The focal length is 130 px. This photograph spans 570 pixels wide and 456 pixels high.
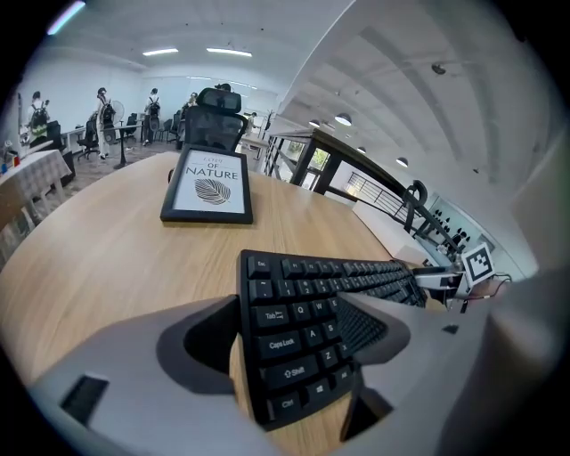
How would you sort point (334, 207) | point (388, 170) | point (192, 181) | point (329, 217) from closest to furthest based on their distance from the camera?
point (192, 181), point (329, 217), point (334, 207), point (388, 170)

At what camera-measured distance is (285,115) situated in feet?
17.033

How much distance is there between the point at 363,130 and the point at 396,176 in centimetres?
260.7

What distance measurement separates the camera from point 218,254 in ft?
0.547

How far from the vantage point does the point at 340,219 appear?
0.440m

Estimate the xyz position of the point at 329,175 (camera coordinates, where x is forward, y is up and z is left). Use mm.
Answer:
(667, 283, -243)

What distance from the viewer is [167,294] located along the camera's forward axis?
102mm

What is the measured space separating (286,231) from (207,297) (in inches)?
7.17

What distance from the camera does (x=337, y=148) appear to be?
1.837 feet

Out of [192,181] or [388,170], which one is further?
[388,170]

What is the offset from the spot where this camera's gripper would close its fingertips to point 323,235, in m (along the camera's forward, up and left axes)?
(0.198, 0.038, -0.084)

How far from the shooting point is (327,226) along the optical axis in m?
0.354

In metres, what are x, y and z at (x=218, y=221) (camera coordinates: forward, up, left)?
(0.209, 0.013, 0.109)

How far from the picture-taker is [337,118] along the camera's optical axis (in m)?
3.033

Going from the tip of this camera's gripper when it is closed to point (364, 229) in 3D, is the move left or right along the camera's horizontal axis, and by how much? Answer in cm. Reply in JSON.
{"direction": "right", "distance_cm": 29.3}

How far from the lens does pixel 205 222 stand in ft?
0.655

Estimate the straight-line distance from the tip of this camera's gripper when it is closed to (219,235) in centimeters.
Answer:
14.1

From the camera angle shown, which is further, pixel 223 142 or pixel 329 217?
pixel 223 142

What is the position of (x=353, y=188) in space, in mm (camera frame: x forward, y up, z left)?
(7087, 2351, -3967)

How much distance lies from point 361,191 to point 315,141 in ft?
24.477

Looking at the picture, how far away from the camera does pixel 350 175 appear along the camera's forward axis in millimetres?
7328

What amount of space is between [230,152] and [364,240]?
45.3 cm

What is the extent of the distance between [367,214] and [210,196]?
21.91 inches

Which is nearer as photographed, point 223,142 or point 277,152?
point 223,142

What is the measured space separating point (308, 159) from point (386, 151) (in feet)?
23.492

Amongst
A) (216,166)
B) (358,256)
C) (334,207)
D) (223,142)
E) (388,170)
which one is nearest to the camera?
(216,166)
